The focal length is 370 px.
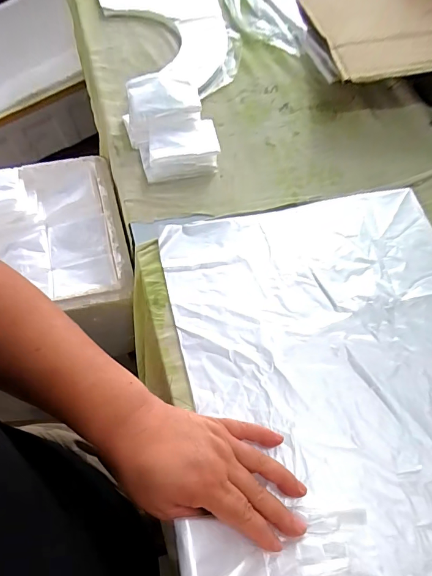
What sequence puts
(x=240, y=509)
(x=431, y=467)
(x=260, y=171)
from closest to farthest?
1. (x=240, y=509)
2. (x=431, y=467)
3. (x=260, y=171)

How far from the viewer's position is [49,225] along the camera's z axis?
1.826ft

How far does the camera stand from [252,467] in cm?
28.4

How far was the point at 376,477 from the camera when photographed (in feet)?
1.040

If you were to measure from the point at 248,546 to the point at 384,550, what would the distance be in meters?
0.115

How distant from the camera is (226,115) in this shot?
0.605 meters

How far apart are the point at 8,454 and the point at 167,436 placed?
11.7 centimetres

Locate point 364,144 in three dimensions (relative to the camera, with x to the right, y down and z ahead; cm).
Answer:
(17.8, -15.8, 56.8)

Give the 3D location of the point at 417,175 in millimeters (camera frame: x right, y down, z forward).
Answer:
(234, -115, 544)

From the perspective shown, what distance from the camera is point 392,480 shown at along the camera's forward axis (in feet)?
1.039

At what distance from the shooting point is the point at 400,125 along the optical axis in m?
0.596

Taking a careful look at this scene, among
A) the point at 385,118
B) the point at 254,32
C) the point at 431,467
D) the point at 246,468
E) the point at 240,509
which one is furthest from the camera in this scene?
the point at 254,32

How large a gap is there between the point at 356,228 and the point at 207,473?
0.342 meters

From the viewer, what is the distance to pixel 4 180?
21.94 inches

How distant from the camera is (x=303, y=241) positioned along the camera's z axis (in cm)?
46.9

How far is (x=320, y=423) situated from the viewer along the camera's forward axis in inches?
13.54

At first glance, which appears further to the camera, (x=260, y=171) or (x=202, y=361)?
(x=260, y=171)

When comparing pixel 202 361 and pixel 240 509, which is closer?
pixel 240 509

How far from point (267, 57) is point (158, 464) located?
2.022 feet

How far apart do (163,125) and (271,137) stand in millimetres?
141

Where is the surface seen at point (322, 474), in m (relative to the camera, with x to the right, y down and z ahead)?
(0.096, 0.171, 0.314)

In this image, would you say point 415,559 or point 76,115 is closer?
point 415,559

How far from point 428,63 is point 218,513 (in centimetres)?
56.2
